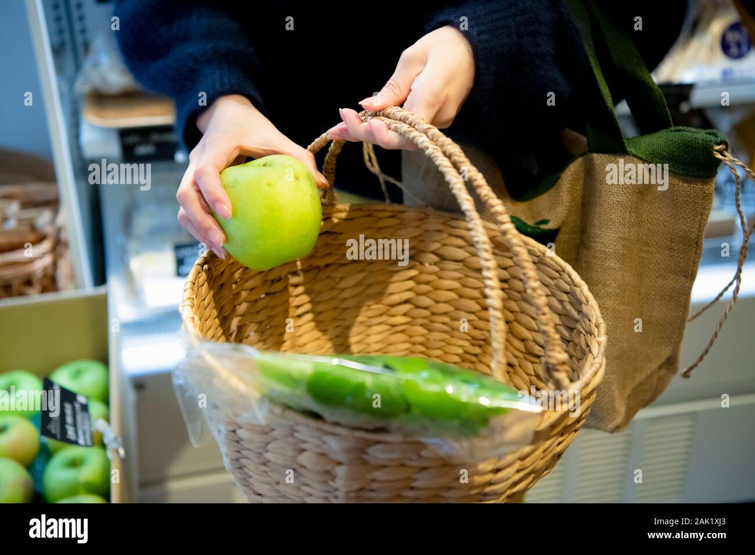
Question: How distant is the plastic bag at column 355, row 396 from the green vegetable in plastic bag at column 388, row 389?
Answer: Roughly 2.2 centimetres.

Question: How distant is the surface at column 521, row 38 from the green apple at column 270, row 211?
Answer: Roughly 24.4 centimetres.

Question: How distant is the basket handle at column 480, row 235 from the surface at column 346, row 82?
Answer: Roughly 30.5 centimetres.

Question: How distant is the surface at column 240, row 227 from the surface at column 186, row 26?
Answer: Roughly 22.0 centimetres.

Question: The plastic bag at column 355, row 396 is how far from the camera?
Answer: Roughly 65.5 centimetres.

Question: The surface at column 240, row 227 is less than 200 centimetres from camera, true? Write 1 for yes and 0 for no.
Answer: 1

